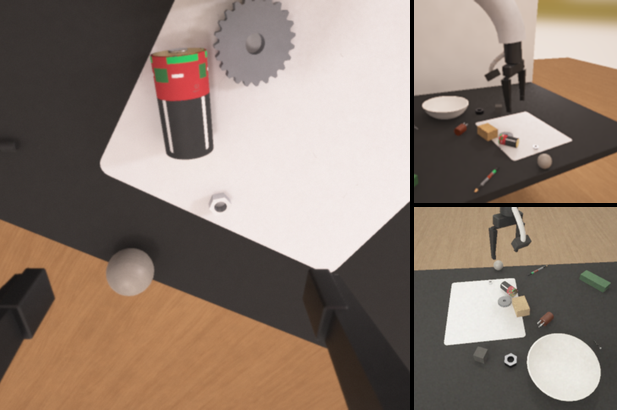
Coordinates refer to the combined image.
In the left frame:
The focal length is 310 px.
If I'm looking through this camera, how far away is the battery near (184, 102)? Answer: 179 mm
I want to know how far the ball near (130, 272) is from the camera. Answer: 246 mm
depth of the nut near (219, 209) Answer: 256 mm
